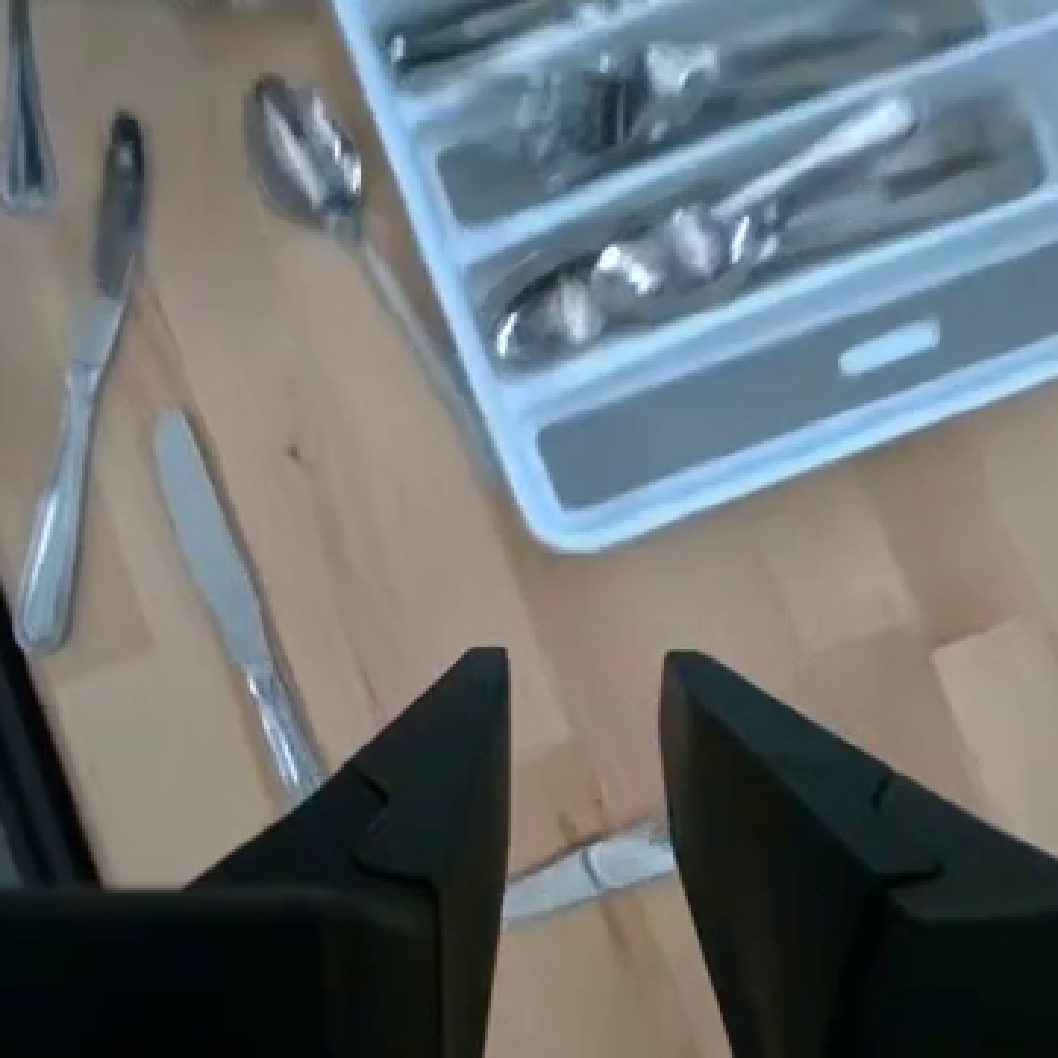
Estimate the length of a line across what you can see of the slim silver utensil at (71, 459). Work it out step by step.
Real size ≈ 21.5 cm
Endpoints: (35, 650), (136, 122)
Size in pixels = sqrt((136 - 35)^2 + (650 - 122)^2) = 538 px
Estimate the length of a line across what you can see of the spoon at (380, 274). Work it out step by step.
Real size ≈ 14.7 cm
Endpoints: (253, 89), (471, 406)
Size in pixels = sqrt((471 - 253)^2 + (406 - 89)^2) = 385 px
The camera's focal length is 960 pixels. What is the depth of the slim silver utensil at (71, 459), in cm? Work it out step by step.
Distance = focal length * real size / size in pixels = 960 * 21.5 / 538 = 38.4 cm
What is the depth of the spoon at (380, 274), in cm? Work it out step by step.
Distance = focal length * real size / size in pixels = 960 * 14.7 / 385 = 36.7 cm
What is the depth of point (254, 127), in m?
0.368
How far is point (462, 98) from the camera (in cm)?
36.9
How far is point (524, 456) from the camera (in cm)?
36.6
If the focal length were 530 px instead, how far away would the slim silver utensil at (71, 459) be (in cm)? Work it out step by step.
Distance = focal length * real size / size in pixels = 530 * 21.5 / 538 = 21.2 cm
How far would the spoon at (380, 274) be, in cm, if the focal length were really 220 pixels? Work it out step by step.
Distance = focal length * real size / size in pixels = 220 * 14.7 / 385 = 8.4 cm
